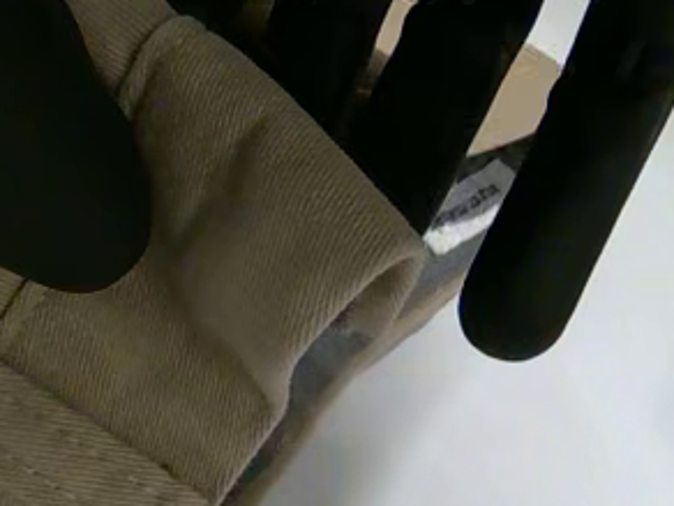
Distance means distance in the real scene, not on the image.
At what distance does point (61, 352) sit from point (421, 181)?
0.059 meters

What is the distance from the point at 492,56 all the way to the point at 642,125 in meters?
0.024

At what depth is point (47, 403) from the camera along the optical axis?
0.380 ft

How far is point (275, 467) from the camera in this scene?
169mm

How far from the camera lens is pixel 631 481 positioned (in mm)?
252

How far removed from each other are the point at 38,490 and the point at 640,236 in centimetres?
30.6

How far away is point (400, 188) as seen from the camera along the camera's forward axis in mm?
141

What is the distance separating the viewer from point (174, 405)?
12.0 centimetres

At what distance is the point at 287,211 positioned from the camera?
108mm

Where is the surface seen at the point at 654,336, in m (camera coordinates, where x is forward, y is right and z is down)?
(0.321, 0.107, 0.029)

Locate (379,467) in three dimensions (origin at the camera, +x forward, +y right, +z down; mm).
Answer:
(195, 9, 46)

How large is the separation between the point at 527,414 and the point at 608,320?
7.9 cm

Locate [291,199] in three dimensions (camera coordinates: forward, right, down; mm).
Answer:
(107, -5, -6)

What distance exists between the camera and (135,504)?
0.118 metres

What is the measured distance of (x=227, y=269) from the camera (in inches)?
4.39

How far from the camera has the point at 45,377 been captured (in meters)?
0.117
